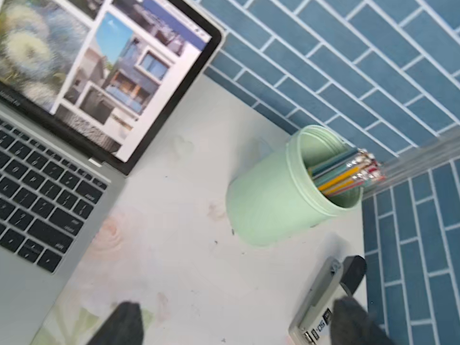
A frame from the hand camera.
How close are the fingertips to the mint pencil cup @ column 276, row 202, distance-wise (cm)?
The gap is 31.0 cm.
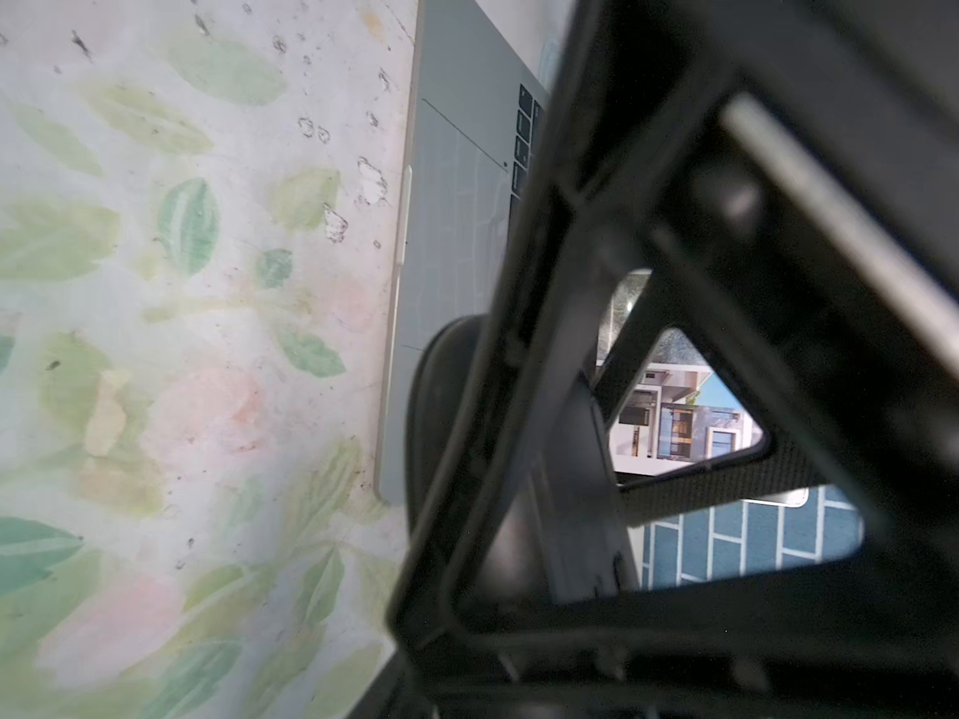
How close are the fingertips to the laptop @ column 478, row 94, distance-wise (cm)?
The gap is 32.4 cm.
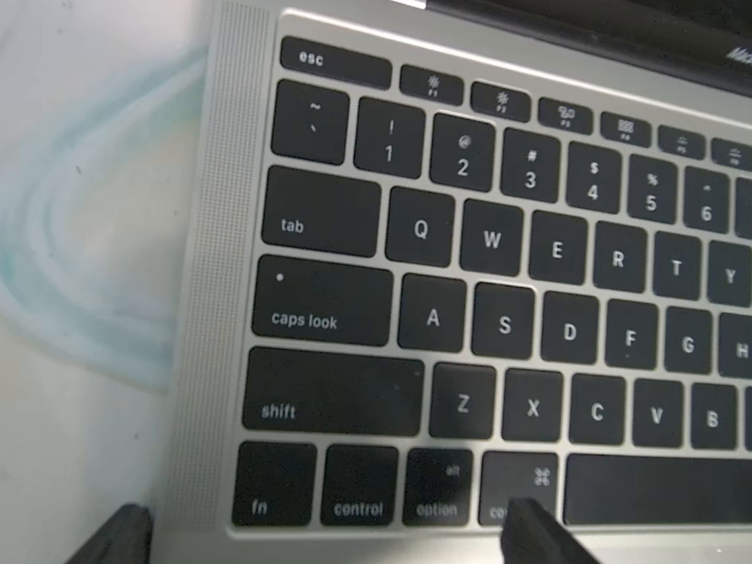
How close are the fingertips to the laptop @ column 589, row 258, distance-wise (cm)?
The gap is 8.8 cm.
